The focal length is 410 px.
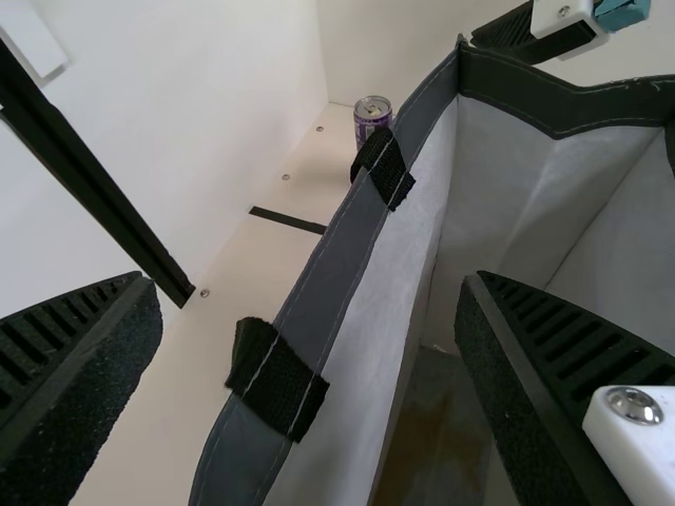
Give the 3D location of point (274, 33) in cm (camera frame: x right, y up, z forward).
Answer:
(-9.4, 31.9, 61.1)

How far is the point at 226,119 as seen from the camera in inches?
22.58

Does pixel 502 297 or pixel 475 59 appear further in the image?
pixel 475 59

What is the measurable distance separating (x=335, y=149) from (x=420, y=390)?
44.4 cm

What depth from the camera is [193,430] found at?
51.3cm

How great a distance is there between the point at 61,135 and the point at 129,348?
0.370 metres

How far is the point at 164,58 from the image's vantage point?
45.1 cm

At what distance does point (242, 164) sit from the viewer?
637 millimetres

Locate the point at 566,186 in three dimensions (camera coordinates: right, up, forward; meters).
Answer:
(0.149, 0.039, 0.265)

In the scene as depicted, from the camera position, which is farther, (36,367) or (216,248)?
(216,248)

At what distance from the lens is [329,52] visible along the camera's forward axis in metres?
0.738

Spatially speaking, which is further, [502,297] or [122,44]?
[122,44]

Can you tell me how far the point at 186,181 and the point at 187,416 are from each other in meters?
0.303

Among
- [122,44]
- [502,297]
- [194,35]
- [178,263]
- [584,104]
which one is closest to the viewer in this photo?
[502,297]

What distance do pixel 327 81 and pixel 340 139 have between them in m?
0.128

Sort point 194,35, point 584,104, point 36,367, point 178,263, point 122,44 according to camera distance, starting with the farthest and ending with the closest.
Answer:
point 178,263
point 194,35
point 122,44
point 584,104
point 36,367

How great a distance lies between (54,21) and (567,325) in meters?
0.436

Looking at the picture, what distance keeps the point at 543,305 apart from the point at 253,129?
1.985ft

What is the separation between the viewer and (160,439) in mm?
511

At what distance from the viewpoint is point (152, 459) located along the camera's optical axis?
1.639ft

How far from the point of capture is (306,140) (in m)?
0.771

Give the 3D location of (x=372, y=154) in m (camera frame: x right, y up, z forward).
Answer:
(0.017, 0.043, 0.192)

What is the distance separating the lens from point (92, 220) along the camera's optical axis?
16.96 inches
